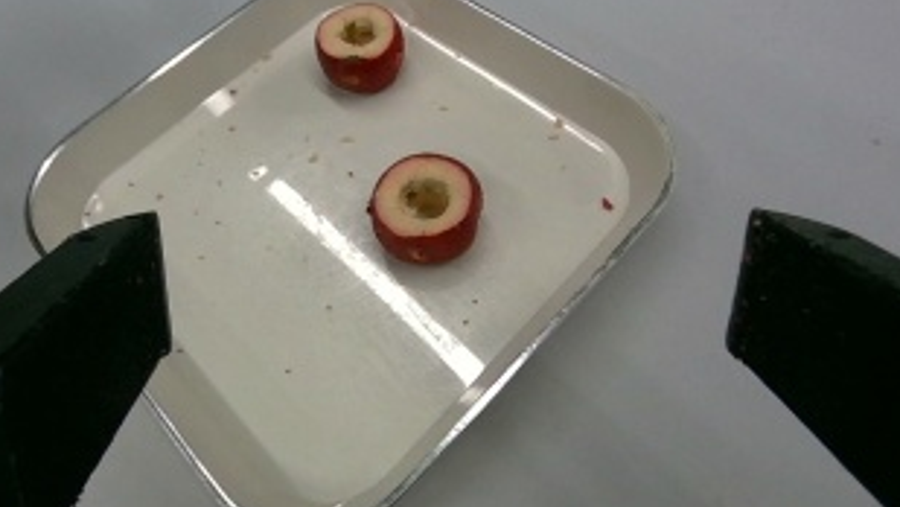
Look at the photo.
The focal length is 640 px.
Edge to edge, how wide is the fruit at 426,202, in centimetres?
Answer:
2.8 centimetres
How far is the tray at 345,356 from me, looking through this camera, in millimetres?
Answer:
167 millimetres
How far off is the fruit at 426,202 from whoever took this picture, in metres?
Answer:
0.171 metres
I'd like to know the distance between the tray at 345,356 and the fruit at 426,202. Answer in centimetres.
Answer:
4.6 centimetres
